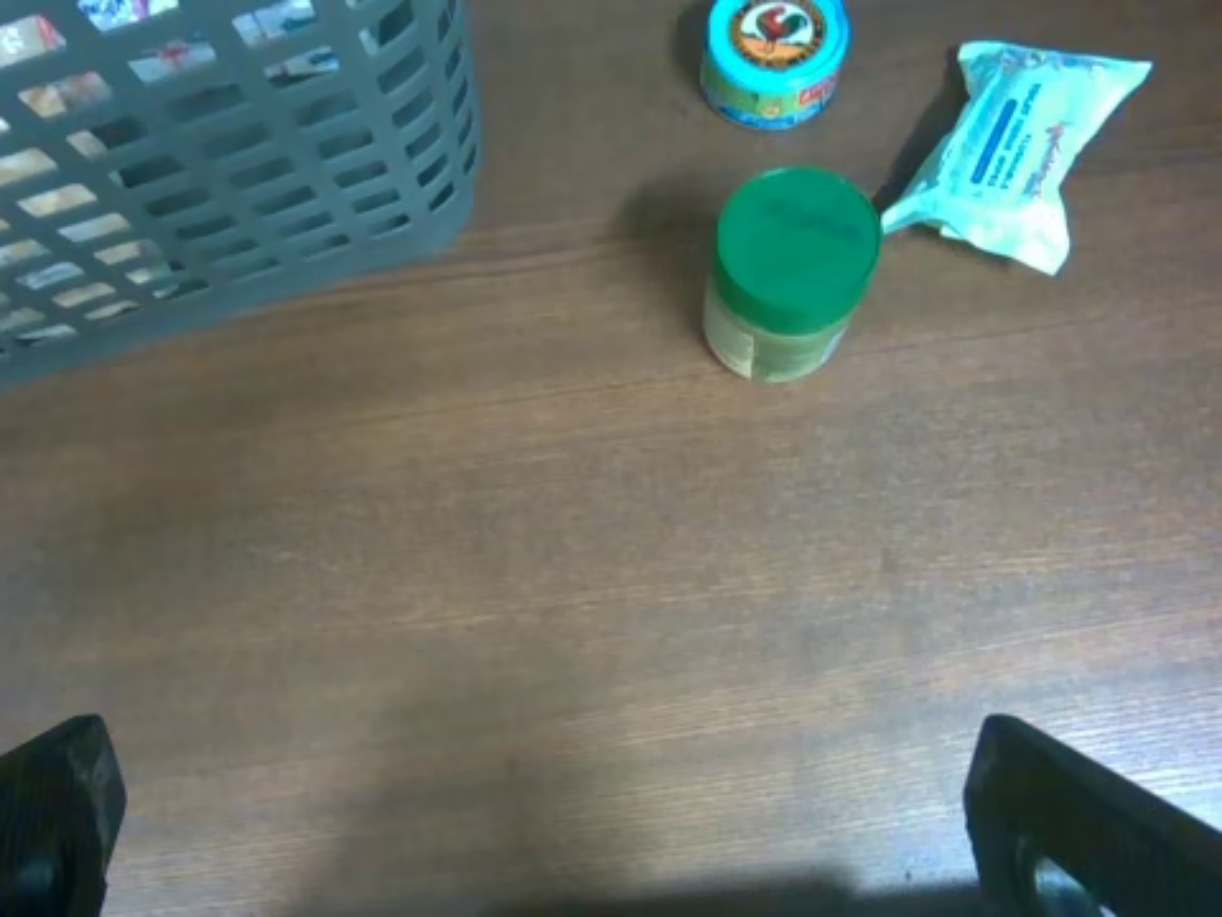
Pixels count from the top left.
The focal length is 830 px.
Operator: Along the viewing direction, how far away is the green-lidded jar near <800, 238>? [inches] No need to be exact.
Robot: I'd estimate 13 in.
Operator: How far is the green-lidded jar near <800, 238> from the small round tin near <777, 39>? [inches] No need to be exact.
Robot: Around 6 in.
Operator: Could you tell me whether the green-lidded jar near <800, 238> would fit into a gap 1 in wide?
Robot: nope
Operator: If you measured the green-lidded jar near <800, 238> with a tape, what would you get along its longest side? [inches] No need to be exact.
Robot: close to 4 in
